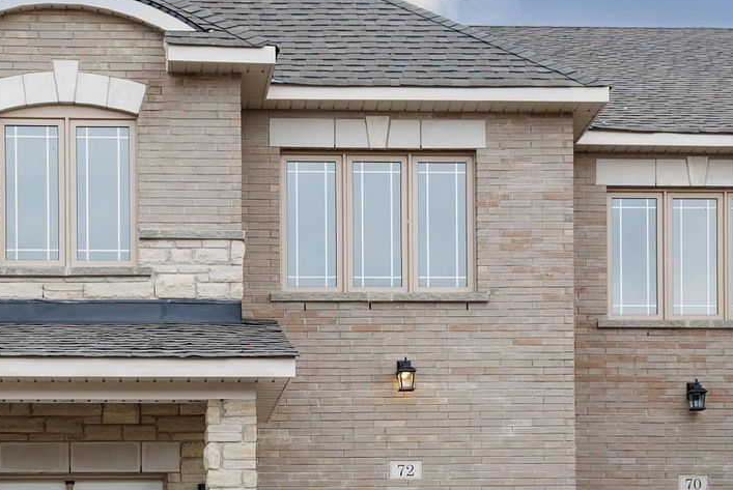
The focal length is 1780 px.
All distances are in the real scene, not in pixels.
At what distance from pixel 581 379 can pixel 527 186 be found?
197 cm

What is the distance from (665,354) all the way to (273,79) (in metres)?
4.50

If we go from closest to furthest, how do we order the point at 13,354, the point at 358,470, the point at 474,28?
the point at 13,354
the point at 358,470
the point at 474,28

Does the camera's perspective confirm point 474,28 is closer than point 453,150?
No

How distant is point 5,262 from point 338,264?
9.88 feet

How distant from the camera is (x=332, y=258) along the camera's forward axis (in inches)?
621

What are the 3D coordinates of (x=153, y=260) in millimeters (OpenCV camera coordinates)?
(-1727, 124, 14452)

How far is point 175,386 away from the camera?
13.6 metres

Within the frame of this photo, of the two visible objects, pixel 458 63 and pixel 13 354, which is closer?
pixel 13 354

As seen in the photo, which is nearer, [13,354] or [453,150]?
[13,354]

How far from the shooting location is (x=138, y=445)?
48.3 feet

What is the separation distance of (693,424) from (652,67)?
4005 millimetres

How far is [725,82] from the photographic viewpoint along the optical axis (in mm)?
18442

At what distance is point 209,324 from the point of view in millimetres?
14254

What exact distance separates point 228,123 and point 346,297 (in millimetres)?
1942

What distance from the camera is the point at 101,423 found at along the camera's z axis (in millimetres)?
14745

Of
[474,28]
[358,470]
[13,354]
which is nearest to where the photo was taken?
[13,354]

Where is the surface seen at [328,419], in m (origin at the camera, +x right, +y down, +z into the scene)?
(-0.33, 1.51, 15.44)

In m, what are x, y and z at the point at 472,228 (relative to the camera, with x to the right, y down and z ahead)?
(0.93, -0.14, 15.84)

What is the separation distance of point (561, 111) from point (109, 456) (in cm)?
496

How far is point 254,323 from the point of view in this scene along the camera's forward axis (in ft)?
47.4

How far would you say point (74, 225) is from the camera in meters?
14.5

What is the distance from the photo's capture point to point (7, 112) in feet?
47.6
